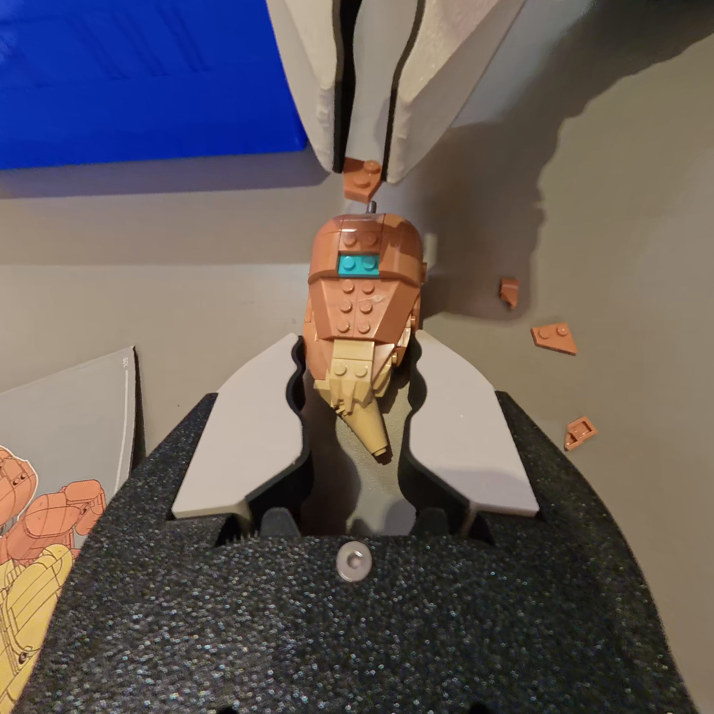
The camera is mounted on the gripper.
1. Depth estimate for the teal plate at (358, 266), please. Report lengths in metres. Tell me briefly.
Approximately 0.120 m.
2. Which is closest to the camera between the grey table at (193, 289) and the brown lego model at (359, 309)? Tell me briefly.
Closer: the brown lego model
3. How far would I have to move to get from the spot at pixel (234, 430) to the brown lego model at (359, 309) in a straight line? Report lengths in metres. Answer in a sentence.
I'd say 0.063 m.
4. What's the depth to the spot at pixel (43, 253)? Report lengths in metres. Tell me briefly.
Depth: 0.201 m.
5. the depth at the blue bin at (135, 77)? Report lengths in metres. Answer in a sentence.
I'd say 0.157 m.
